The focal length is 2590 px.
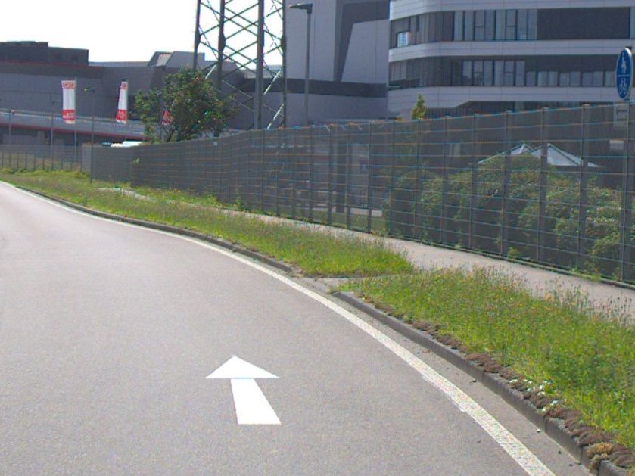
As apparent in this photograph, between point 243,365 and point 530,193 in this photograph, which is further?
point 530,193

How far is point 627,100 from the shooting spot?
31173 millimetres

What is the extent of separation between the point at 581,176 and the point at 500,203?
19.2ft

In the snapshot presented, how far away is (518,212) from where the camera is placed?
38.1 metres

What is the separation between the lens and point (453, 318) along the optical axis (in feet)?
70.2

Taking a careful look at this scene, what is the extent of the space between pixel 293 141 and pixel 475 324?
4361cm

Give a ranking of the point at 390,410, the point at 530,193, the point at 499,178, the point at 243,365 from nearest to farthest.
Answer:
the point at 390,410 < the point at 243,365 < the point at 530,193 < the point at 499,178

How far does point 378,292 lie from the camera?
26.1 m

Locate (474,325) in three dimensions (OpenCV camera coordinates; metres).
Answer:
(1.22, 0.68, 20.22)

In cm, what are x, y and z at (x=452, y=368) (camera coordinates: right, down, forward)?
(96, 91, 1839)

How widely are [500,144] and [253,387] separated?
23069 millimetres

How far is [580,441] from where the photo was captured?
1348cm

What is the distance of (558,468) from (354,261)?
19.7 metres

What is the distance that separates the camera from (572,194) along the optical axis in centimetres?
3446

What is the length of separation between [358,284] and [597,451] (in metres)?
15.3

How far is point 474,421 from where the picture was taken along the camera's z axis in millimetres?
14717

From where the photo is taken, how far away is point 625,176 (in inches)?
1228

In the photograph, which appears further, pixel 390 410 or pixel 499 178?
pixel 499 178

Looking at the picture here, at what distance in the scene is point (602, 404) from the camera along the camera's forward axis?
1414 centimetres

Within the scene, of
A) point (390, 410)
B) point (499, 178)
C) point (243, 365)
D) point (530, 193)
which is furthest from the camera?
point (499, 178)

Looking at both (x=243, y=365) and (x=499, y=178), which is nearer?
(x=243, y=365)

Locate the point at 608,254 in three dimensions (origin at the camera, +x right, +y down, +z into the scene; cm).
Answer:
(359, 20, 3220)

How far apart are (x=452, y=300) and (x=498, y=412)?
7527mm
